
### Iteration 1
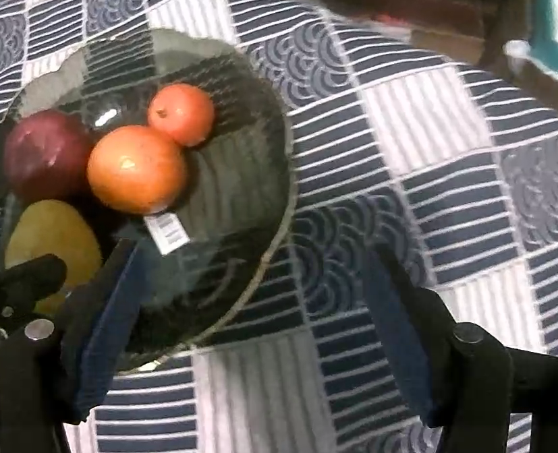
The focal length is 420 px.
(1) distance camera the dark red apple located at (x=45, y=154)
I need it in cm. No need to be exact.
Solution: 24 centimeters

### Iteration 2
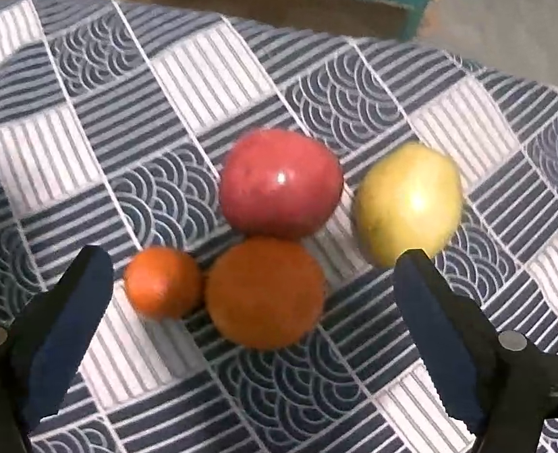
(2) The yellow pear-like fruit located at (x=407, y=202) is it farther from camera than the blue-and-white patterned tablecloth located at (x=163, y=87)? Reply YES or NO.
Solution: NO
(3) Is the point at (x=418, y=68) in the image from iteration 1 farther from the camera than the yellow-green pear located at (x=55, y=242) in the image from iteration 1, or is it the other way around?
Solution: The point at (x=418, y=68) in the image from iteration 1
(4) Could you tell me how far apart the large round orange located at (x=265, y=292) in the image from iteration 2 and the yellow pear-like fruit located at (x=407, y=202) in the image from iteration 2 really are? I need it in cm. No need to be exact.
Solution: 9 centimeters
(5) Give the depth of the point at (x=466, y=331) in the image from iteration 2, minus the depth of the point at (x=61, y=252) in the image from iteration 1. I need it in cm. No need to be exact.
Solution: -14 centimeters
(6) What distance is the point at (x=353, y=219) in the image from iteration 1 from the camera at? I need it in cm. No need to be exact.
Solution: 25 centimeters
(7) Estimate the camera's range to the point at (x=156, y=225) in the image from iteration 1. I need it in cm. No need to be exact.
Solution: 27 centimeters
